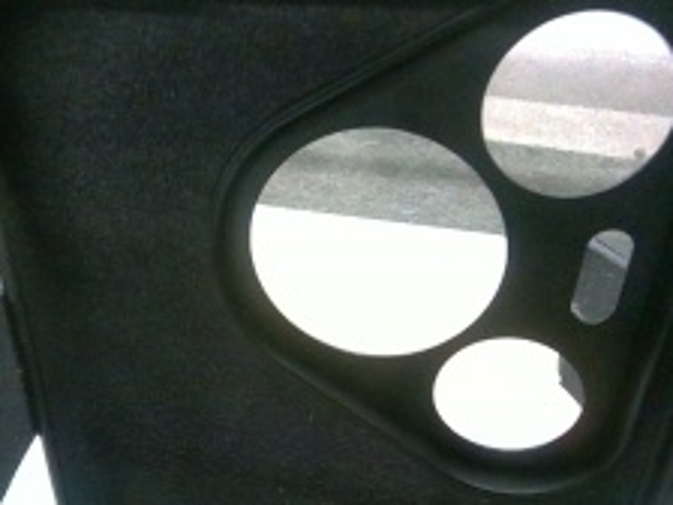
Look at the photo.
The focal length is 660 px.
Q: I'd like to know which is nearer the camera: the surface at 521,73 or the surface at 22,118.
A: The surface at 22,118.
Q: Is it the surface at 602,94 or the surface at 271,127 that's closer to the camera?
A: The surface at 271,127.
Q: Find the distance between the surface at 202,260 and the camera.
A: 6.9 cm.
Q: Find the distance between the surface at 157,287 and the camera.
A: 7.0 cm.
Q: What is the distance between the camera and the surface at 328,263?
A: 32.3 cm.
